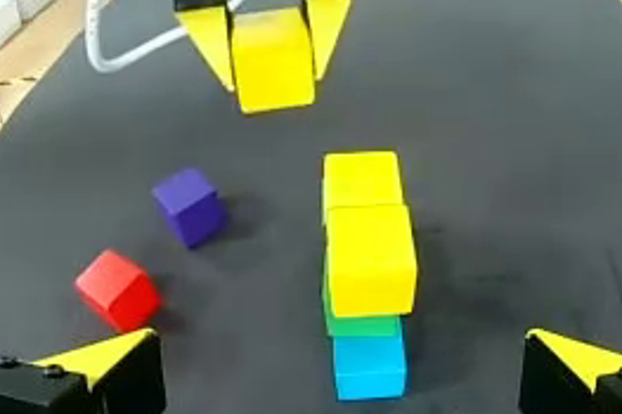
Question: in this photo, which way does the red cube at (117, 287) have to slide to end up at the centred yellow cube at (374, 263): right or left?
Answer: right

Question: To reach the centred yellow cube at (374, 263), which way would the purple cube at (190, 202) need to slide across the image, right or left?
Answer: right

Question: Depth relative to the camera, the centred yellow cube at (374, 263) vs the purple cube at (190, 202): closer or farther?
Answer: closer

